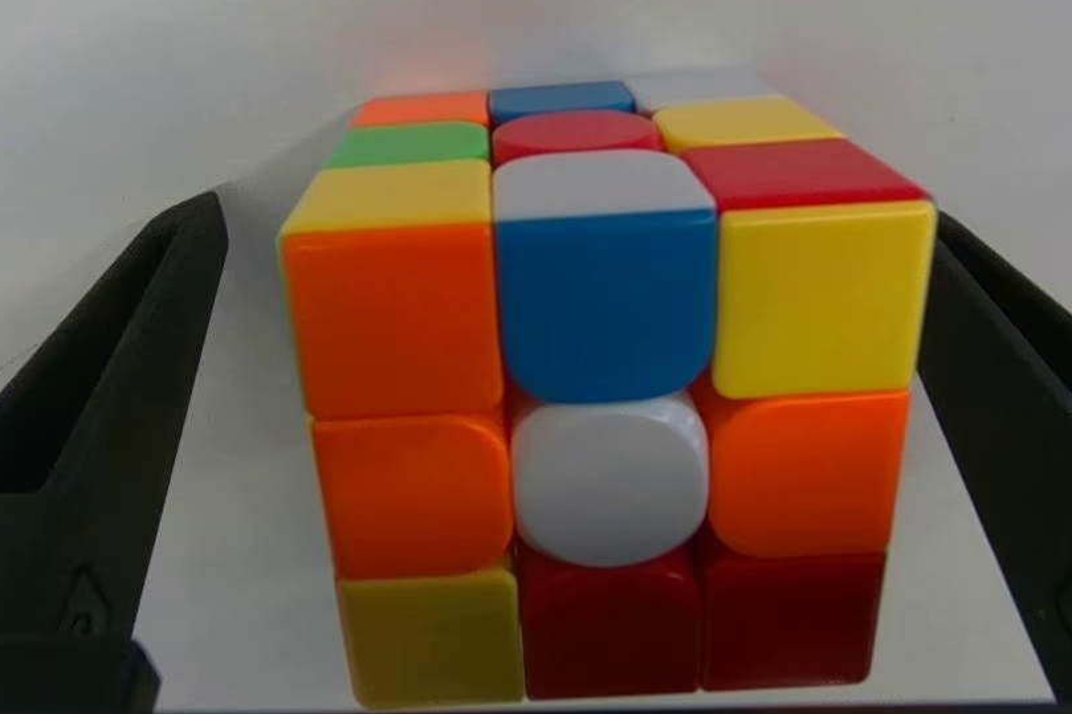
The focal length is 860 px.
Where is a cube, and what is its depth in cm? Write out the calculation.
Location: (431, 624)
Edge pixels: (346, 648), (519, 632)
Size in the image = √((519 - 346)² + (648 - 632)²) = 174 px
Real size ≈ 1.7 cm
Distance = focal length · real size / size in the image = 860 · 1.7 / 174 = 8.4 cm
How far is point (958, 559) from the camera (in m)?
0.157
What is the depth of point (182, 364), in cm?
10.4
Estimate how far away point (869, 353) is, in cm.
7.3
